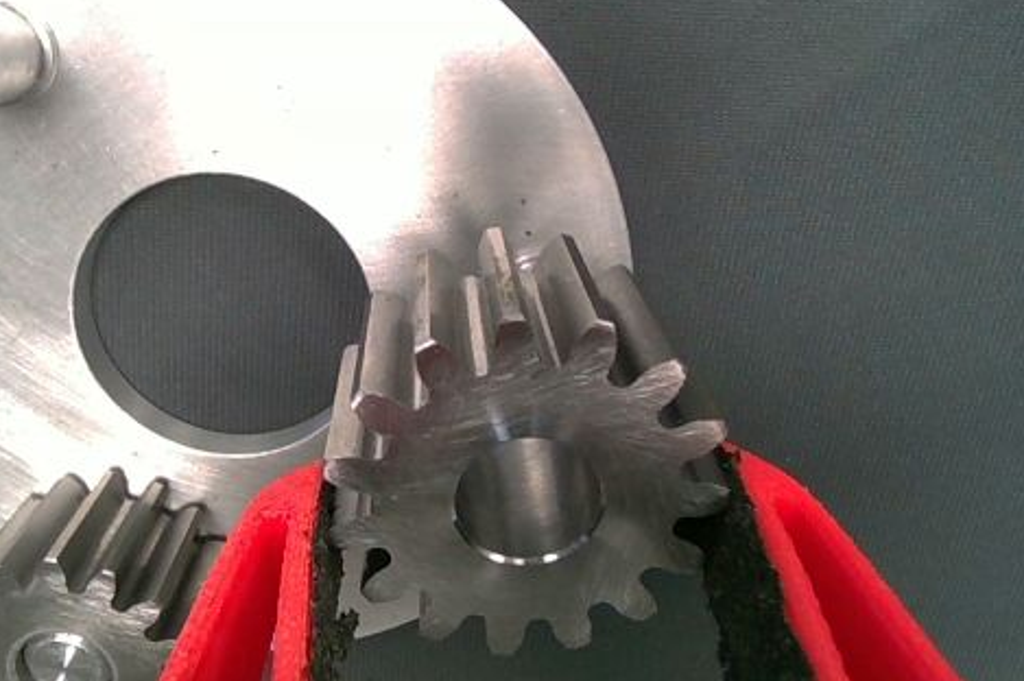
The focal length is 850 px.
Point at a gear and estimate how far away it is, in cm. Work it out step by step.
Position in the image: (490, 420)
Edge pixels: (355, 547), (669, 354)
Size in the image = √((669 - 355)² + (547 - 354)²) = 369 px
True size ≈ 3.7 cm
Distance from the camera = focal length × true size / size in the image = 850 × 3.7 / 369 = 8.5 cm
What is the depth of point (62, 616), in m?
0.129
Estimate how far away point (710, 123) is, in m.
0.139
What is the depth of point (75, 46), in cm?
12.8
